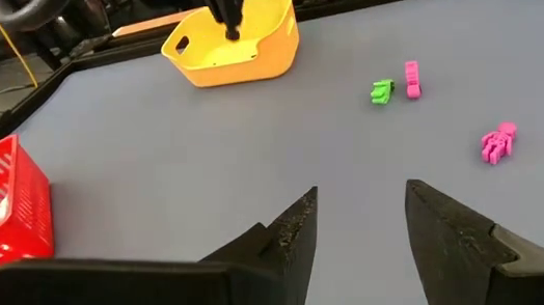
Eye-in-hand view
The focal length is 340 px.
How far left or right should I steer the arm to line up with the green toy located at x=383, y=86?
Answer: That's 1.7in right.
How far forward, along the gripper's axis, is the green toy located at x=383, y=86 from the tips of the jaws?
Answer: Estimated 8.1in.
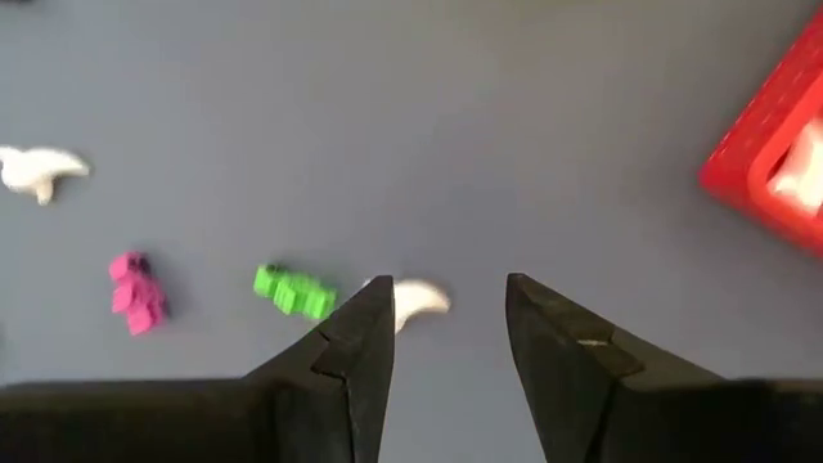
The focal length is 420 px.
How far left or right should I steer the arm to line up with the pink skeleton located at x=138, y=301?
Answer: That's 4.9in left.
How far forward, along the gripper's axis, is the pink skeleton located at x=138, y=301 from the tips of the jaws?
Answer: Estimated 2.3in.
